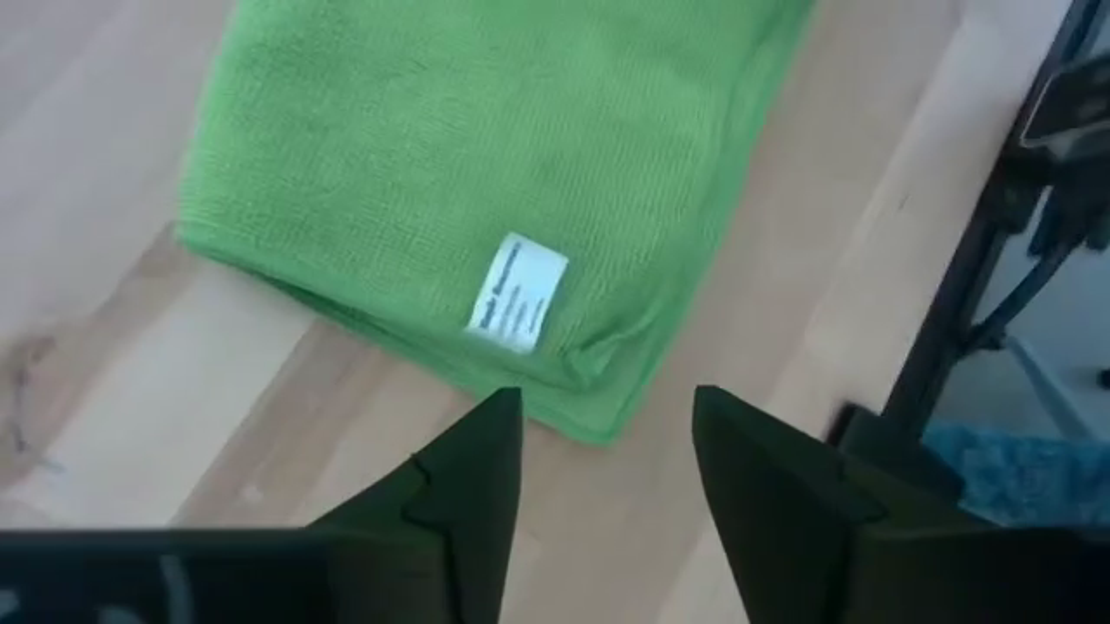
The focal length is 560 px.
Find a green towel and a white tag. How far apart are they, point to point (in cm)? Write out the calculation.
Green towel: at (425, 129), depth ≈ 15.9 cm
White tag: at (526, 269), depth ≈ 16.0 cm
Gap in the image plane ≈ 4.9 cm
Depth gap = 16.0 - 15.9 = 0.1 cm
Distance = sqrt(gap in the image plane^2 + depth gap^2) = sqrt(4.9^2 + 0.1^2) = 4.9 cm
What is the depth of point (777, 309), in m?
0.199
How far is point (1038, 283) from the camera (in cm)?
20.3
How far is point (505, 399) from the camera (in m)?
0.099
